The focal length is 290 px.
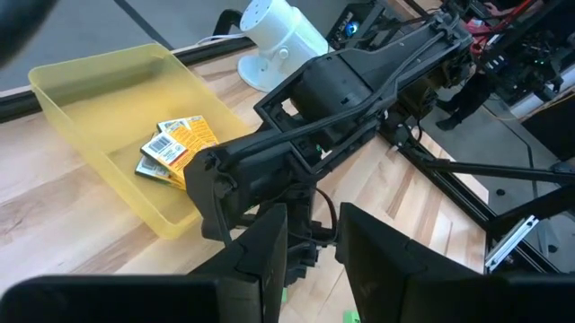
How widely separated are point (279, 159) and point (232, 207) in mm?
53

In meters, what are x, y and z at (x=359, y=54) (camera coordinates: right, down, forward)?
(0.065, -0.102, 0.267)

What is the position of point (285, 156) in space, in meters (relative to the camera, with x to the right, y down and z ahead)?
(-0.003, -0.007, 0.237)

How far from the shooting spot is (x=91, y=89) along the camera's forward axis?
1.339ft

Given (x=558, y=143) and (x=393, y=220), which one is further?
(x=558, y=143)

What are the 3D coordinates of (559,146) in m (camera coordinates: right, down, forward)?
(3.330, -0.221, 3.550)

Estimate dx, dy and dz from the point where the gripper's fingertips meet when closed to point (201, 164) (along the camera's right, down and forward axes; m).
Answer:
(-0.078, -0.019, 0.115)

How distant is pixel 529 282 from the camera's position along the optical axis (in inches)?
1.38

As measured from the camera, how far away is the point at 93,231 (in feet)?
1.09

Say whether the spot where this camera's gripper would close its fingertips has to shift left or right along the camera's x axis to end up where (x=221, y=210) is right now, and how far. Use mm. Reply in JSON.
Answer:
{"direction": "left", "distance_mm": 63}

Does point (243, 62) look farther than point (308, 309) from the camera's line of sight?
Yes

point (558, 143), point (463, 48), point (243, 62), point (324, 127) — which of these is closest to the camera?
point (324, 127)

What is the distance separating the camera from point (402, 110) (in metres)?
0.70

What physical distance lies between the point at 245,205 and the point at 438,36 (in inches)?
10.89

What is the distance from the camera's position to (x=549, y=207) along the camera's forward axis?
0.62 m

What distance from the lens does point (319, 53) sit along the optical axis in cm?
55.4

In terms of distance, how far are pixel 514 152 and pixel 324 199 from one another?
399.5 cm

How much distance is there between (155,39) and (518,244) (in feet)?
6.72

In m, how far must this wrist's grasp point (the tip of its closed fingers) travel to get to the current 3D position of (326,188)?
0.44

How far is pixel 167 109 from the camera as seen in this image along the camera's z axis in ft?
1.54

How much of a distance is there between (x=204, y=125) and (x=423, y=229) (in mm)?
485

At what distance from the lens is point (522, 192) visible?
285.7 centimetres

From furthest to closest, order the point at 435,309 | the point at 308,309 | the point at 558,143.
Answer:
the point at 558,143, the point at 308,309, the point at 435,309

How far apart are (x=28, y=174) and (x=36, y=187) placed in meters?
0.02

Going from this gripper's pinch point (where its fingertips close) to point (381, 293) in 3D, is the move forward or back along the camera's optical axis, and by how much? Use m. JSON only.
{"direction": "back", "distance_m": 0.039}

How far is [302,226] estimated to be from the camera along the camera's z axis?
0.967 ft

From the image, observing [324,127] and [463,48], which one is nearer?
[324,127]
